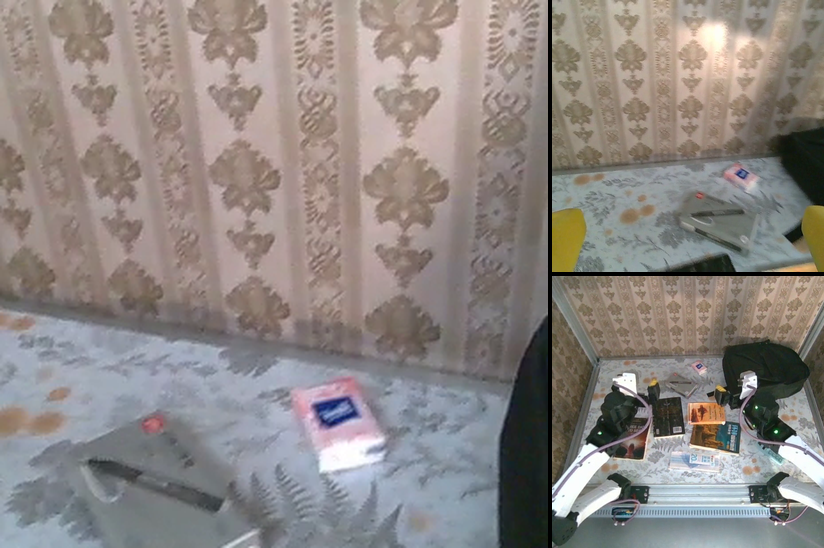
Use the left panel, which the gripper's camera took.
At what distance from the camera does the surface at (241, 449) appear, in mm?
550 millimetres
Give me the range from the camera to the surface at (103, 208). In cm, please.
69.5 centimetres
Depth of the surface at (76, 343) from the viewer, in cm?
69.4 centimetres
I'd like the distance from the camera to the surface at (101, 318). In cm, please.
74.7 centimetres
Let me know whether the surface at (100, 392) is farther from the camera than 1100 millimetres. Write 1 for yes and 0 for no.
0
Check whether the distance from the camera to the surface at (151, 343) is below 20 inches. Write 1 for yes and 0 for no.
0
